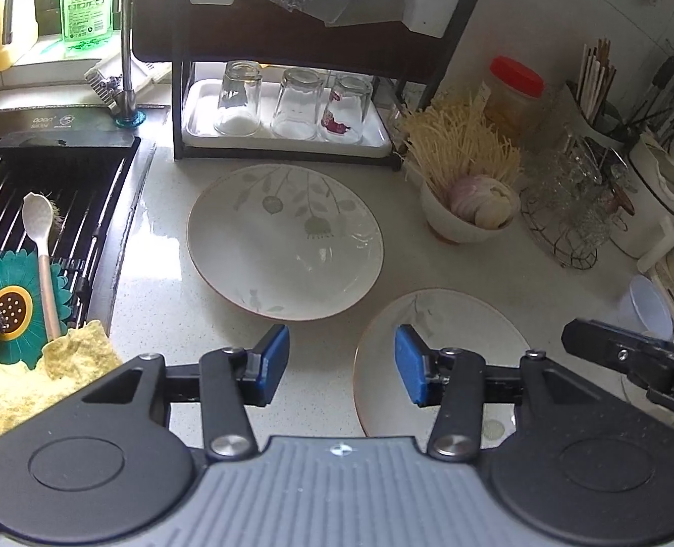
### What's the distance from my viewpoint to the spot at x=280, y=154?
Roughly 44.4cm.

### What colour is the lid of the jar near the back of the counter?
Red

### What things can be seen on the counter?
Plates, glasses on a tray, a bowl, a lidded jar, chopsticks

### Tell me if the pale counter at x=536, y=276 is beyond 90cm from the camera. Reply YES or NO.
NO

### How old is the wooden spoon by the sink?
The photo can't show how old the spoon is.

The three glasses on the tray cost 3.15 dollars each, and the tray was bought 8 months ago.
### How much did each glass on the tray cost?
Each glass cost 3.15 dollars.

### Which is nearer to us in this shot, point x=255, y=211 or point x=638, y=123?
The closer one is point x=255, y=211.

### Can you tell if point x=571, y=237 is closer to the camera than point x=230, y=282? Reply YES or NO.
NO

